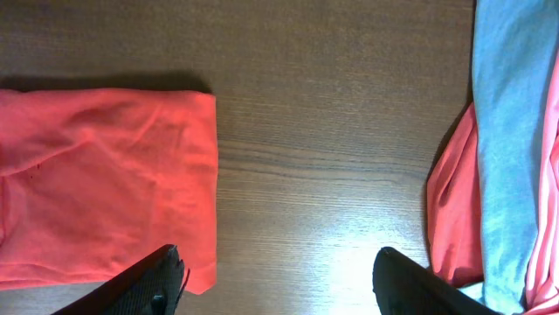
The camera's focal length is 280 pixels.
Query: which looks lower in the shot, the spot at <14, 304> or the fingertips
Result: the spot at <14, 304>
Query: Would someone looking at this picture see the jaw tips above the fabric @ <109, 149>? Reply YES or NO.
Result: NO
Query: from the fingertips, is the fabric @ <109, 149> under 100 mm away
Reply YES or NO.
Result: NO
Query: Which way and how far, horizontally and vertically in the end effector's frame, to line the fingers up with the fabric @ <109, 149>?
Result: left by 147 mm, then down by 25 mm
